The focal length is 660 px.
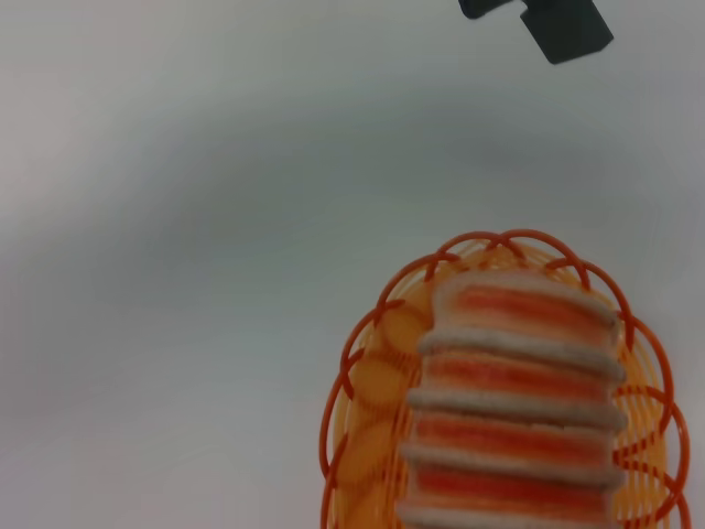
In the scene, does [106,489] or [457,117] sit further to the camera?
[457,117]

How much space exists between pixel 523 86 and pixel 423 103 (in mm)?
52

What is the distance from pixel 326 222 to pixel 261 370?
76 mm

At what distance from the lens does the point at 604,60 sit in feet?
1.132

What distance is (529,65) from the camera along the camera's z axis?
34.3 cm

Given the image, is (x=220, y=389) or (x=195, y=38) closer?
(x=220, y=389)

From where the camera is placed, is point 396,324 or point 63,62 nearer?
point 396,324

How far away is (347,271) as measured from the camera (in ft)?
1.023

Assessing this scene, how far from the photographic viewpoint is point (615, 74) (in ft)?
1.125

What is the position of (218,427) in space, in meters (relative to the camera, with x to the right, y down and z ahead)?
(-0.061, 0.070, 0.292)

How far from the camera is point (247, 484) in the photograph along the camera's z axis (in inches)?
11.26

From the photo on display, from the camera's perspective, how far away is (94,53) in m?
0.340

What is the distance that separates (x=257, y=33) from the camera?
1.132 ft

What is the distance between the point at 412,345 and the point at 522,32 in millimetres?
180

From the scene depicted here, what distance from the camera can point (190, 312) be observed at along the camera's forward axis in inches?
12.02

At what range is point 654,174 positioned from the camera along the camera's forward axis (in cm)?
32.8

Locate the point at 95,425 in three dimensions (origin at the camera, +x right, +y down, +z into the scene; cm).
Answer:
(-11.4, 6.9, 29.0)

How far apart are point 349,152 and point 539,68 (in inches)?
4.23

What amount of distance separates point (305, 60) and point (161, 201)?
4.03 inches

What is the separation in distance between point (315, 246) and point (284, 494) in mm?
111

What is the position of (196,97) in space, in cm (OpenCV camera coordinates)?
(-8.1, -8.4, 33.5)
